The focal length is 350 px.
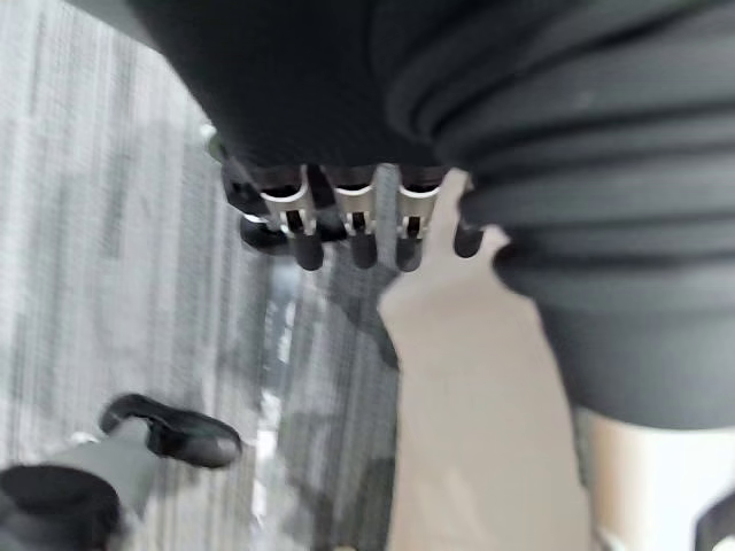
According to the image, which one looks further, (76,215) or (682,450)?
(76,215)

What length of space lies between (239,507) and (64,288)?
0.439 metres

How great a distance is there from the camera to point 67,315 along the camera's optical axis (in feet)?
1.693

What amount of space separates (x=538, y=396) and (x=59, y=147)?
2.217 feet

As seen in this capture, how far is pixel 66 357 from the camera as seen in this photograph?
20.44 inches

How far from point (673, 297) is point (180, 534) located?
0.754 m

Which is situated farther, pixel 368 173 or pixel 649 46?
pixel 368 173

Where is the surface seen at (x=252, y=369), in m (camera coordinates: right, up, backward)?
(-0.206, -0.135, -0.568)

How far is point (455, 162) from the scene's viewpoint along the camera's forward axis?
0.071 metres

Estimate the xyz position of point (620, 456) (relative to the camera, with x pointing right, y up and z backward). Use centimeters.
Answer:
(5.6, -3.9, -8.0)

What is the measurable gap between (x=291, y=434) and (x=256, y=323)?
0.638 ft

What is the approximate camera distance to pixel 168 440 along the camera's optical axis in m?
0.539

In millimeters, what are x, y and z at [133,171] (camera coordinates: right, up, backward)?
(-360, 169, -513)

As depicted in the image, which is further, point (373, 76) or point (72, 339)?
point (72, 339)

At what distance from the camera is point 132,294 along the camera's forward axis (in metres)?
0.531

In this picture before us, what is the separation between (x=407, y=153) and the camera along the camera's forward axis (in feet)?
0.281

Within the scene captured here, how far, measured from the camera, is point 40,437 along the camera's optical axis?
1.701ft

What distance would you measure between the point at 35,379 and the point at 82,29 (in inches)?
20.32

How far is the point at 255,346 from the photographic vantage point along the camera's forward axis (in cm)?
56.6

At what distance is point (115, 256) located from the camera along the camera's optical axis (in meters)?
0.521

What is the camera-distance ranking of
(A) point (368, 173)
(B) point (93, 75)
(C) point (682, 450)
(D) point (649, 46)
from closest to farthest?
1. (D) point (649, 46)
2. (C) point (682, 450)
3. (A) point (368, 173)
4. (B) point (93, 75)

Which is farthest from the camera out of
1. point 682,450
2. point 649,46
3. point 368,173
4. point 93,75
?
point 93,75

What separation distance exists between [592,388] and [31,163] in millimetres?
708
